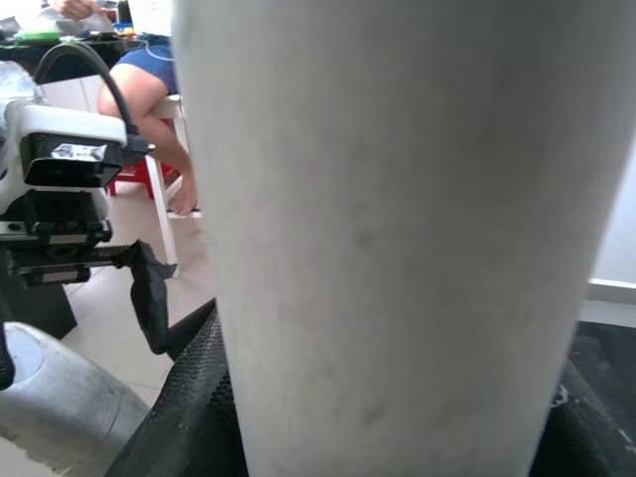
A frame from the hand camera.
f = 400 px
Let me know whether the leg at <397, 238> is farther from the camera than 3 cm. Yes.
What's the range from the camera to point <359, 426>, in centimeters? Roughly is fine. Relative to the camera, point <359, 426> sits at a depth of 6 cm.
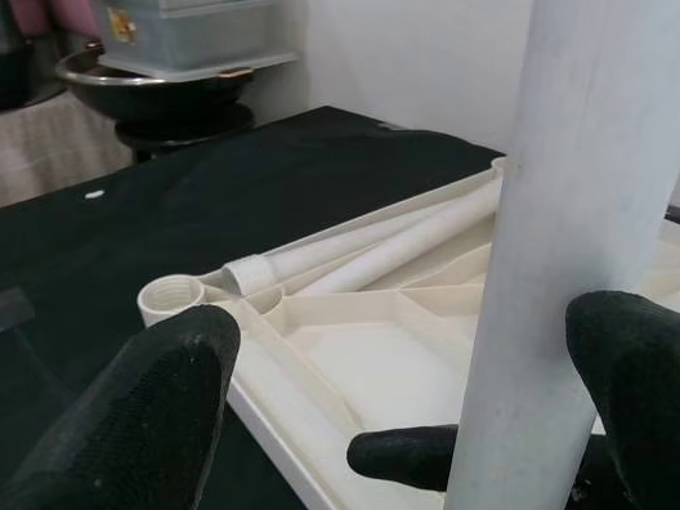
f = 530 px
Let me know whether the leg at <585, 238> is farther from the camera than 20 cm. No.
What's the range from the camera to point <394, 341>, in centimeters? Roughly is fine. Relative to the camera, point <394, 341> sits at a depth of 42 cm.
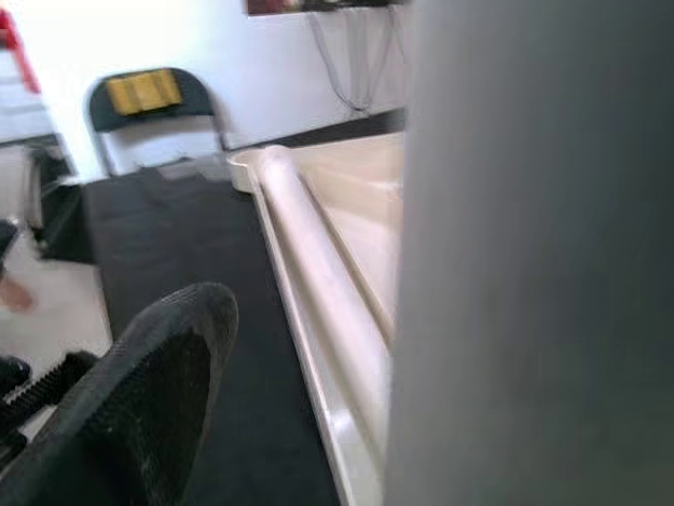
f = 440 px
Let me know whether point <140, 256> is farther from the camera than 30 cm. Yes.
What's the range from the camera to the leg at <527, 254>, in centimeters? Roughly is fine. Relative to the camera, the leg at <527, 254> sits at a depth of 8 cm.
